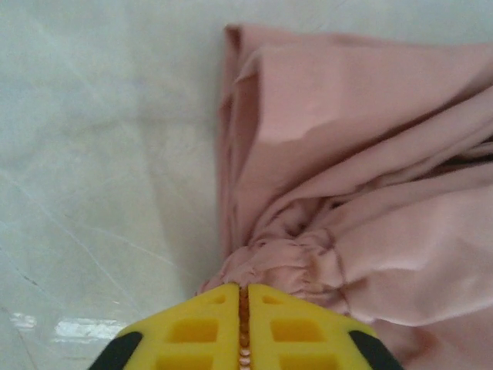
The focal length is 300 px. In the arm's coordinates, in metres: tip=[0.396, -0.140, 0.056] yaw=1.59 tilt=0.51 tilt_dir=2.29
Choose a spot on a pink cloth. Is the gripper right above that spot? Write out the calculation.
Pink cloth: at (357, 142)
Where the gripper would land: (210, 260)
Error right in the image ≈ 0.061 m
Error up in the image ≈ 0.048 m
Image right, in the arm's axes = (cos(yaw), sin(yaw)) = (cos(1.59), sin(1.59)) = (-0.019, 1.000)
Image up, in the arm's axes = (-sin(yaw), cos(yaw)) = (-1.000, -0.019)
Move = error right × image right + error up × image up = 0.061 × (-0.019, 1.000) + 0.048 × (-1.000, -0.019) = (-0.049, 0.060) m
New position = tip + move = (0.396, -0.140) + (-0.049, 0.060) = (0.347, -0.080) m
Distance to move = √((-0.049)² + 0.060²) = 0.077 m
Lined up (within 0.02 m)? 0.077 ≥ 0.02, so no
